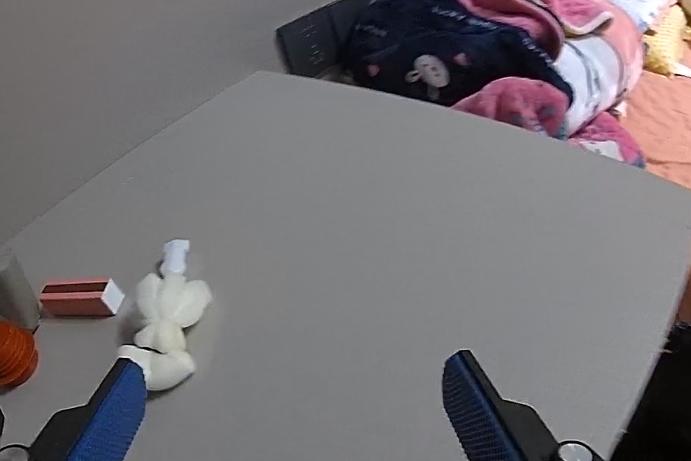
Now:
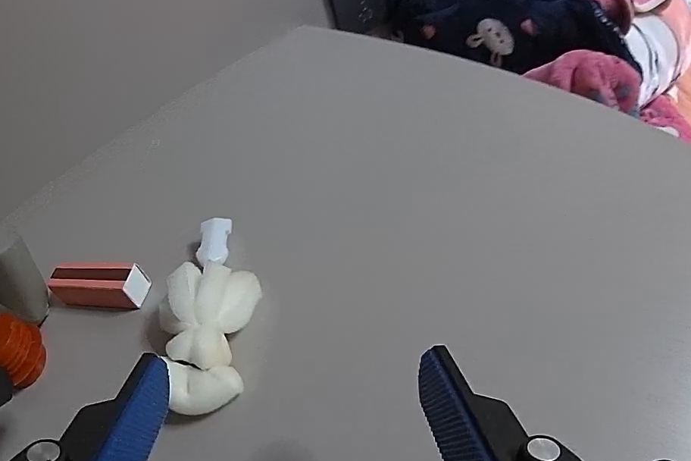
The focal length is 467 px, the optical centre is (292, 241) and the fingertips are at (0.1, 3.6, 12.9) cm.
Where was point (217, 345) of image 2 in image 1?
[174, 335]
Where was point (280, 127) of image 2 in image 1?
[234, 163]
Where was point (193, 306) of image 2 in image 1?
[156, 306]
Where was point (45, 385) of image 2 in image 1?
[34, 383]
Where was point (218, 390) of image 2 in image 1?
[174, 368]
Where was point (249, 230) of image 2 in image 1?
[209, 250]
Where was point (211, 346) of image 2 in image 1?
[169, 336]
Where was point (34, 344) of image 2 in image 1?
[28, 347]
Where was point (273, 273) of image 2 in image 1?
[229, 284]
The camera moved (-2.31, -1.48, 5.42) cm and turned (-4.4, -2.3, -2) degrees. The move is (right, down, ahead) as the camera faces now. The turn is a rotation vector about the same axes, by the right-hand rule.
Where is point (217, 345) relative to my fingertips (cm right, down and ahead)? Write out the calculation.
In image 1: (174, 335)
Lens distortion: small
Without the rotation = (174, 335) rotated by (4.4, 2.3, 2) degrees = (193, 294)
Parallax in y = 294 - 345 = -51 px
Pixels from centre = 294 - 241 = 53 px
Depth = (focal length * move down - pixels from centre * move ahead) / parallax = (467 * (-1.48) - 53 * 5.42) / (-51) = (-691.16 - 287.26) / (-51) = -978.42 / (-51) = 19.2 cm
Right of the camera: about -3.2 cm
Down from the camera: about 4.4 cm
From the fingertips = (right, down, depth) - fingertips = (-3.2, 4.4, 19.2) - (0.1, 3.6, 12.9) = (-3.3, 0.8, 6.3) cm
Between the fingers? no
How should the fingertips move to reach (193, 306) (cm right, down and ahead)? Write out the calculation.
In image 1: (156, 306)
Lens distortion: small
Without the rotation = (156, 306) rotated by (4.4, 2.3, 2) degrees = (176, 265)
Parallax in y = 265 - 306 = -41 px
Pixels from centre = 265 - 241 = 24 px
Depth = (focal length * move down - pixels from centre * move ahead) / parallax = (467 * (-1.48) - 24 * 5.42) / (-41) = (-691.16 - 130.08) / (-41) = -821.24 / (-41) = 20.0 cm
Right of the camera = (x - centre x) * depth / focal length = (193 - 292) * 20.0 / 467 = -4.2 cm
Down from the camera = (y - centre y) * depth / focal length = (306 - 241) * 20.0 / 467 = 2.8 cm
From the fingertips = (right, down, depth) - fingertips = (-4.2, 2.8, 20.0) - (0.1, 3.6, 12.9) = (-4.3, -0.8, 7.1) cm
Between the fingers? no
